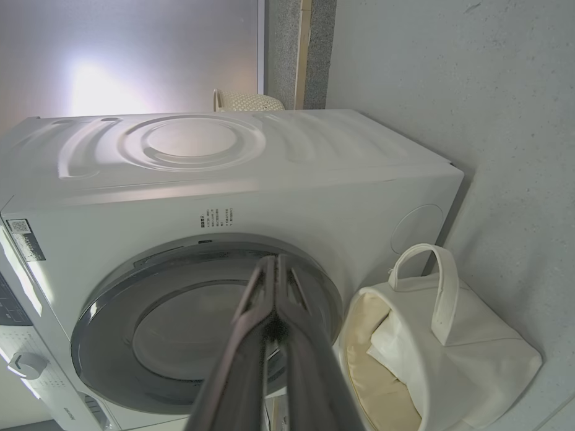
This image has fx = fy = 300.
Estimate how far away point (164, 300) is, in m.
0.475
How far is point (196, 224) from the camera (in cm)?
39.7
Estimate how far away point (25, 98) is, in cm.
94.2
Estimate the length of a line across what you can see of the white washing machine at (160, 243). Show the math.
True size: about 80.9 cm
Opposite edges: (1, 354), (351, 111)
Apparent size = sqrt((351 - 1)^2 + (354 - 111)^2) = 426 px
